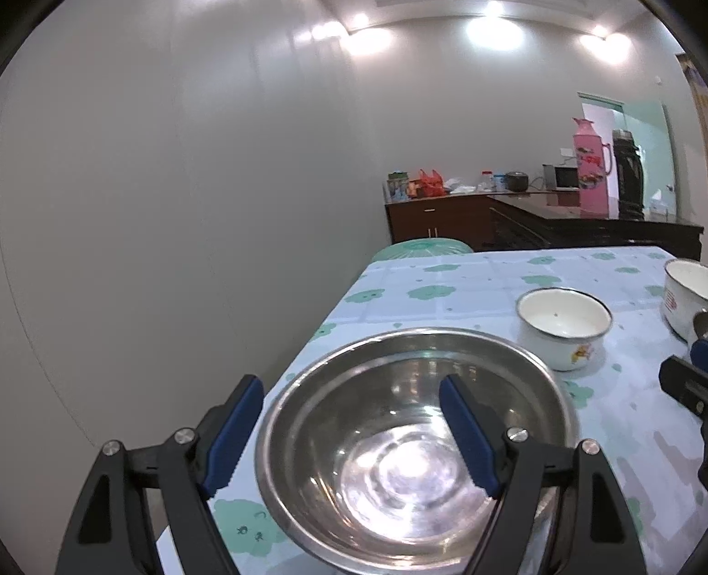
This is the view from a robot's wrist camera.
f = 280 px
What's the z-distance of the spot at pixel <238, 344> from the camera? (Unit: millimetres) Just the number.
583

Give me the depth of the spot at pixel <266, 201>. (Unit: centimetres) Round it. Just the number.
74

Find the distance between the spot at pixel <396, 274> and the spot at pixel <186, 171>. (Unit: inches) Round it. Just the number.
19

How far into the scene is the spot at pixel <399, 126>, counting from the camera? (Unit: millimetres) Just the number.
2574

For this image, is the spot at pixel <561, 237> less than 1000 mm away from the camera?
yes

